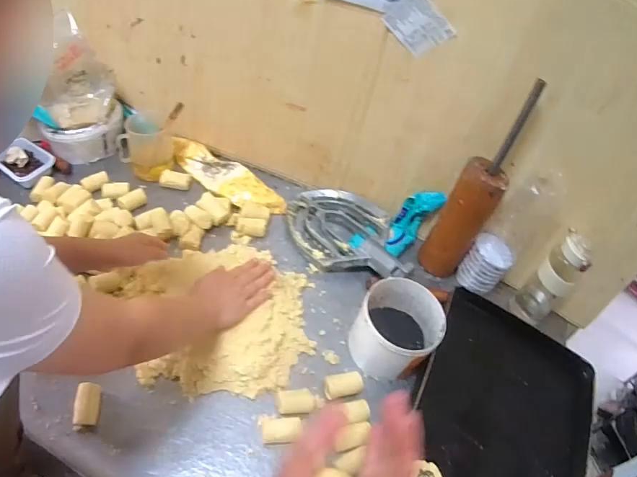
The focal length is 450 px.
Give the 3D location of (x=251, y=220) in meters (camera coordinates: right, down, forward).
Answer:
(-0.138, -0.038, 0.927)

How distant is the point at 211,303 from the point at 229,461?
25.0cm

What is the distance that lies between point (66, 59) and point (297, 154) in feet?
2.07

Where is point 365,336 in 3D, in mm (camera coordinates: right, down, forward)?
(83, 165, 756)

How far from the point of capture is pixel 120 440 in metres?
0.59

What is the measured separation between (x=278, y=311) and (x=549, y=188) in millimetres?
564

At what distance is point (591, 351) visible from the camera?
79.85 inches

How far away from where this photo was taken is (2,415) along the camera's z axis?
0.38 metres

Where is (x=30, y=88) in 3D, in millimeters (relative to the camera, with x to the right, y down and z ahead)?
(-307, -184, 405)

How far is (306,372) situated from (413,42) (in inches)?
24.92

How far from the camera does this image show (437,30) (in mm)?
734

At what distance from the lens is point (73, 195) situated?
0.87 meters

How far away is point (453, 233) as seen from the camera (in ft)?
2.98

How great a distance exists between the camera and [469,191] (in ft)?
2.77

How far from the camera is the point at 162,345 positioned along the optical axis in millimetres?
467

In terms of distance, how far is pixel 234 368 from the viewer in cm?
68.8
